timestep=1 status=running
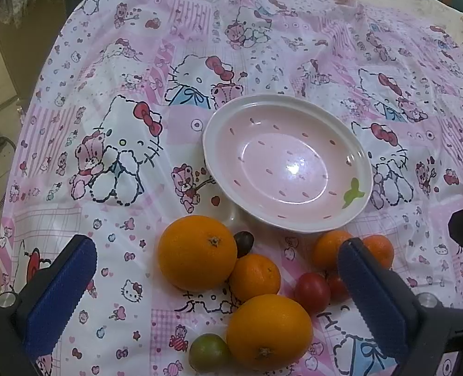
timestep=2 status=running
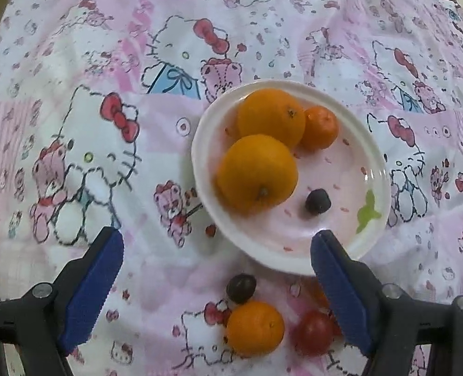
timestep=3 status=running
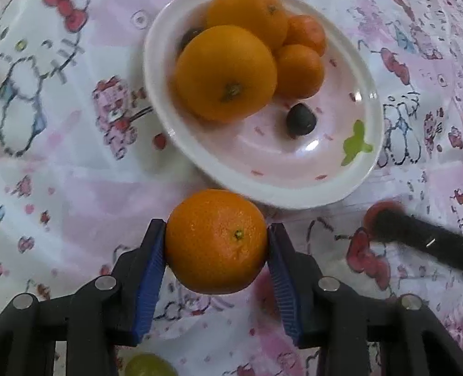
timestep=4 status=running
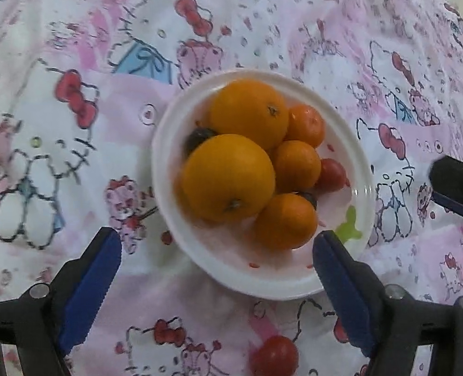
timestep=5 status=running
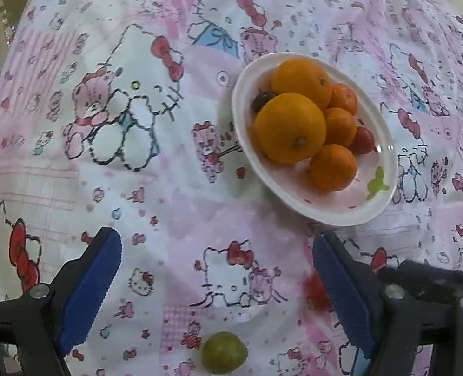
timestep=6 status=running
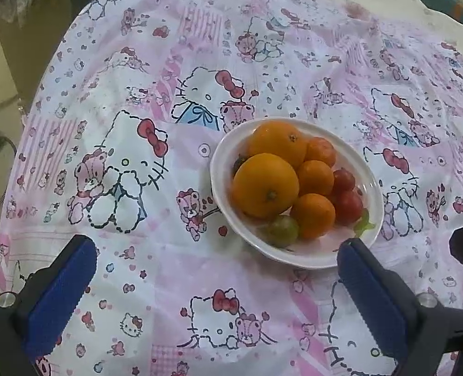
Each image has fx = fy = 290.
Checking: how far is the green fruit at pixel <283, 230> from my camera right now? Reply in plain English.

Looks like 254 millimetres.

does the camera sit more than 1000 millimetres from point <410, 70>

no

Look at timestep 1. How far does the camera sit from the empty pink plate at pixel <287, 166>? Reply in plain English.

Roughly 329 millimetres.

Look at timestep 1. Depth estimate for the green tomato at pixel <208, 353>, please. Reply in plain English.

The camera is 182 millimetres from the green tomato at pixel <208, 353>.

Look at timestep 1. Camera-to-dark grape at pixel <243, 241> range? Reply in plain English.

The depth is 249 millimetres.

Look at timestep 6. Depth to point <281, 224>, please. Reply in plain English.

Close to 256 millimetres.

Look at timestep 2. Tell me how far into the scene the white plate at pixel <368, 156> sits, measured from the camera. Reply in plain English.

Its depth is about 280 millimetres.

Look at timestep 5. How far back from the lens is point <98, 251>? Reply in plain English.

The camera is 92 millimetres from point <98, 251>.

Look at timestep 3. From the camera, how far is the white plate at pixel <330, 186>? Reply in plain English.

Roughly 188 millimetres from the viewpoint.

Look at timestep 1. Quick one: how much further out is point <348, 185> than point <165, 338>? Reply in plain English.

Point <348, 185> is 116 millimetres farther back.

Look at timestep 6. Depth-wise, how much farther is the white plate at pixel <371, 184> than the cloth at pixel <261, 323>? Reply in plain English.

Roughly 89 millimetres farther from the camera.

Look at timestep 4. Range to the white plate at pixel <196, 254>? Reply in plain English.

That's 177 millimetres.

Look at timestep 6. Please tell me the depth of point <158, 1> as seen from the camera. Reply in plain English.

Somewhere near 431 millimetres.

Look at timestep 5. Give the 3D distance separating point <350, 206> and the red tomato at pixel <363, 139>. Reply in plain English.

Around 79 millimetres, point to point.

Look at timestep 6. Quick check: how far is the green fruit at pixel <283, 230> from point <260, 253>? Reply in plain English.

Roughly 31 millimetres in a straight line.

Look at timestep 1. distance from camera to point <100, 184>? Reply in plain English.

250 millimetres from the camera.

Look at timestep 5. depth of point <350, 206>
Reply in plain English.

Roughly 257 millimetres from the viewpoint.

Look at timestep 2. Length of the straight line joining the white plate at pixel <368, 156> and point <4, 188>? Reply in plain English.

It comes to 365 millimetres.

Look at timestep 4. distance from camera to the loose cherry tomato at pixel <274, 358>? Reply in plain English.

Approximately 179 millimetres.

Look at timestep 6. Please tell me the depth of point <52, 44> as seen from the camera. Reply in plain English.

About 592 millimetres from the camera.

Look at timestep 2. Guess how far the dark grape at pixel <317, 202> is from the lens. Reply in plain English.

Its depth is about 250 millimetres.

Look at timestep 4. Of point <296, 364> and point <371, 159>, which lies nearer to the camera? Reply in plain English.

point <296, 364>

